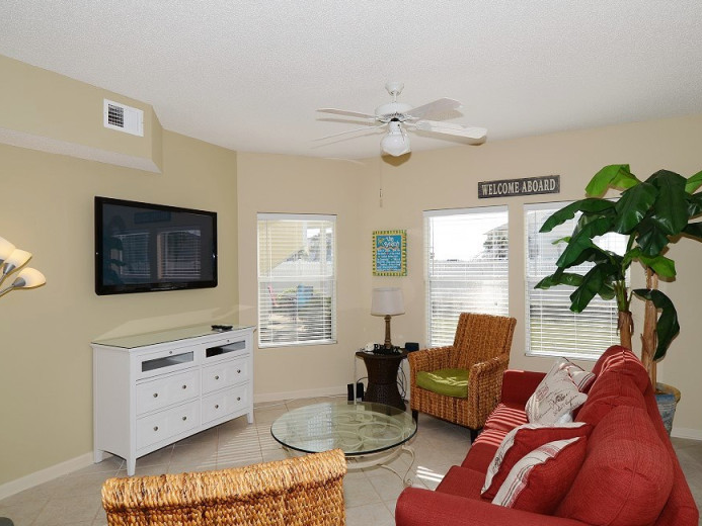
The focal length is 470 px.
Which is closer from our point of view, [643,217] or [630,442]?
[630,442]

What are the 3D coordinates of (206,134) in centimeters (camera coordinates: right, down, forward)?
(-136, -122, 446)

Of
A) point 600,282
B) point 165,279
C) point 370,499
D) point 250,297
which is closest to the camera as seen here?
point 370,499

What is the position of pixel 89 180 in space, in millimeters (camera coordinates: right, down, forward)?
(-2032, -642, 3717)

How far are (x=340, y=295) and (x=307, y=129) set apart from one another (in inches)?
78.4

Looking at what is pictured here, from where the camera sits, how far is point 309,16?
2.41m

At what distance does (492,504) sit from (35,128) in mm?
3348

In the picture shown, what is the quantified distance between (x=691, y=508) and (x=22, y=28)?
3576mm

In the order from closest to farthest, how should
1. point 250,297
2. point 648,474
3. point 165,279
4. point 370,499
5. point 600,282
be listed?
point 648,474, point 370,499, point 600,282, point 165,279, point 250,297

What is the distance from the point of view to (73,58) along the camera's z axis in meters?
2.93

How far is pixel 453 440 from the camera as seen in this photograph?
396 cm

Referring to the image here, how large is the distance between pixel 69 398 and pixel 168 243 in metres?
1.44

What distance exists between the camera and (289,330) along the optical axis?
531cm

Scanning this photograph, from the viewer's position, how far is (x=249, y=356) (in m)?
4.50

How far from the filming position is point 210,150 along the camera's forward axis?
4.79 metres

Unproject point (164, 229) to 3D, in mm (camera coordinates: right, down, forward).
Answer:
(-1642, -299, 4195)

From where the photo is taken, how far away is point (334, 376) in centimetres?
546

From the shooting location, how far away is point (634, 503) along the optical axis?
4.09ft

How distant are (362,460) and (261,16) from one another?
2772mm

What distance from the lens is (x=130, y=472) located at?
342 centimetres

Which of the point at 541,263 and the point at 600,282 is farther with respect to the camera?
the point at 541,263

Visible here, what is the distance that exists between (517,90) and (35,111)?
3259 mm

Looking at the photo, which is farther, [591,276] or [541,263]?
[541,263]
